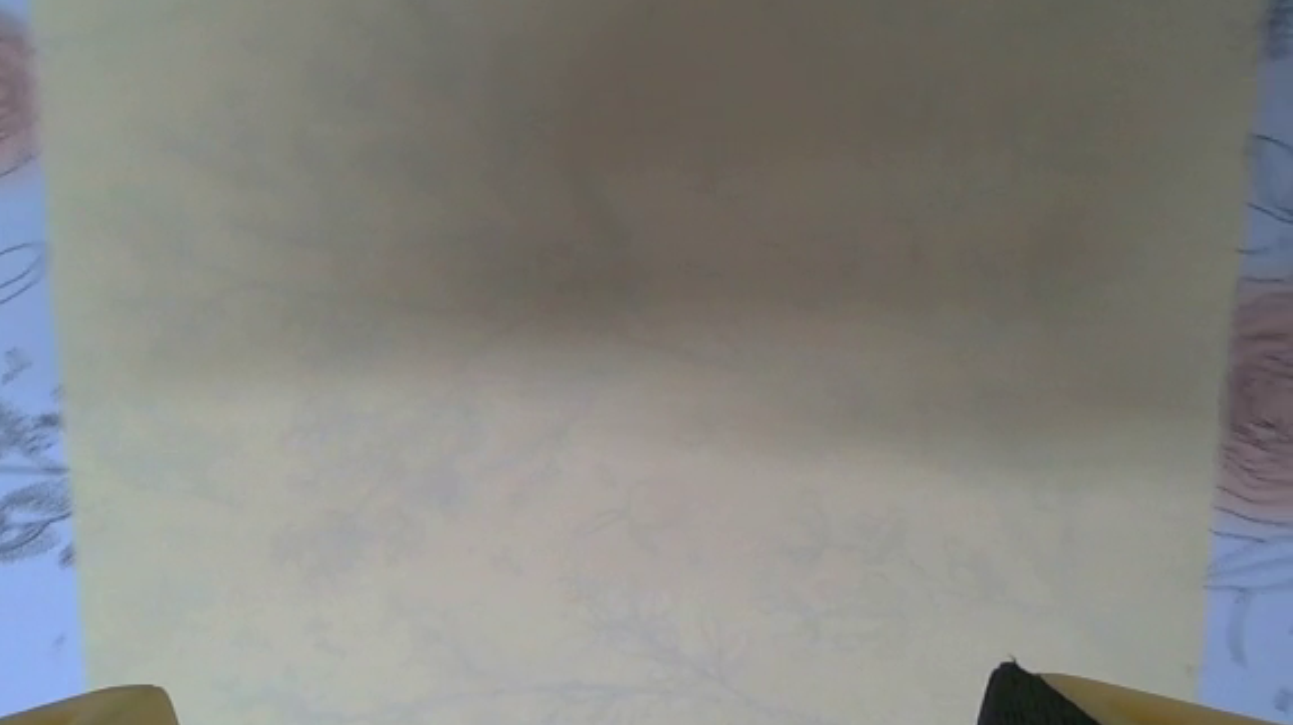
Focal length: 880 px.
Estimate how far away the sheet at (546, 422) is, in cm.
14.9
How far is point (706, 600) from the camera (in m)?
0.15
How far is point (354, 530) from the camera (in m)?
0.16
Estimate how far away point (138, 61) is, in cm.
15.1
